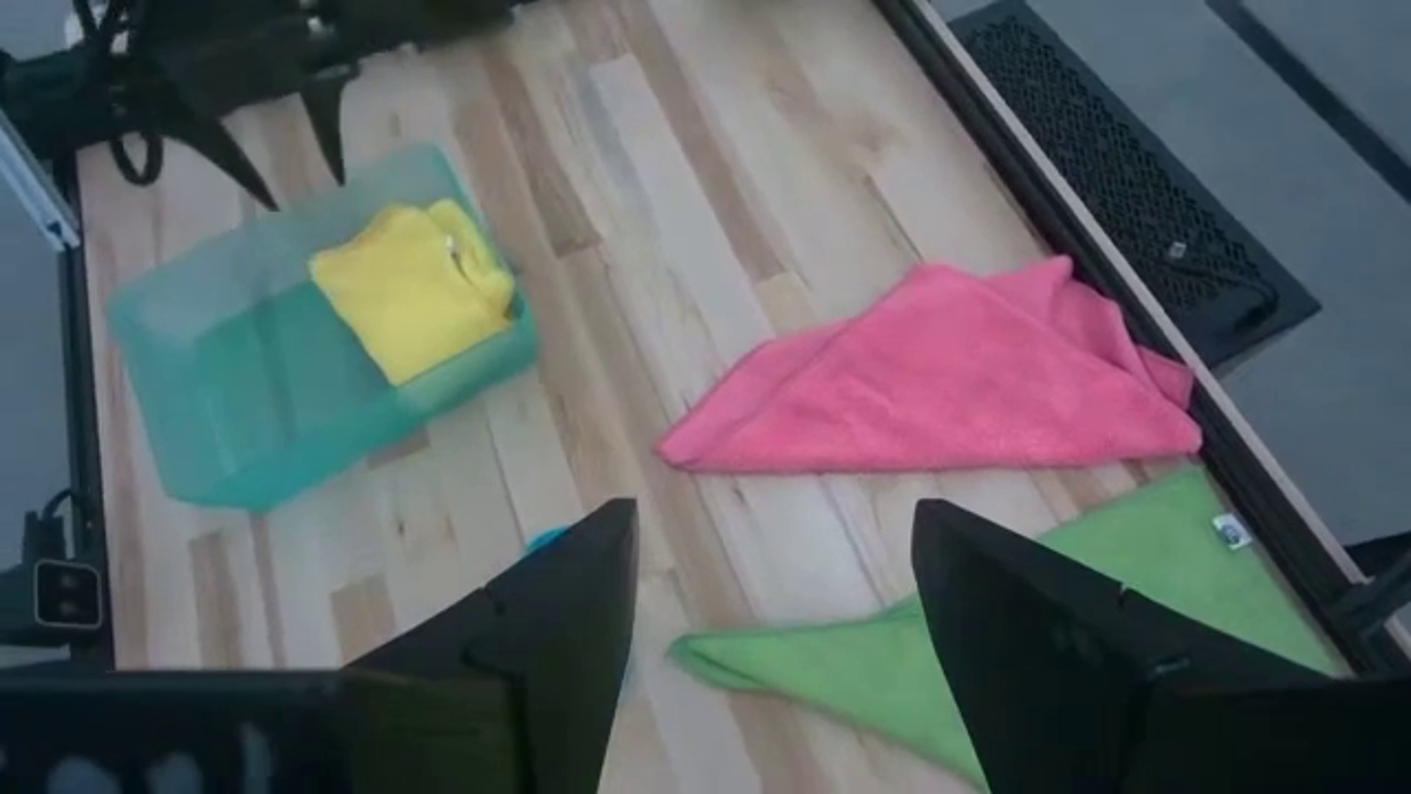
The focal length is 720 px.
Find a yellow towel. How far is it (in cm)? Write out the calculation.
Pixel: (413, 283)
Opposite edges: (354, 329), (484, 242)
Size in pixels = √((484 - 354)² + (329 - 242)²) = 156 px
True size ≈ 10.9 cm
Depth = focal length × true size / size in pixels = 720 × 10.9 / 156 = 50.3 cm
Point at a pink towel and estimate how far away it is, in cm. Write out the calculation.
Pixel: (986, 373)
Opposite edges: (727, 376), (1161, 356)
Size in pixels = √((1161 - 727)² + (376 - 356)²) = 434 px
True size ≈ 29.8 cm
Depth = focal length × true size / size in pixels = 720 × 29.8 / 434 = 49.4 cm
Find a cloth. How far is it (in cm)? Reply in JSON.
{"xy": [860, 669], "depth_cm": 43.1}
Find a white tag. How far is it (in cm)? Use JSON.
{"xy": [1226, 521], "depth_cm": 46.0}
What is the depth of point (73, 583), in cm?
45.6
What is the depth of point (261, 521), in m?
0.499
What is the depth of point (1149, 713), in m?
0.058
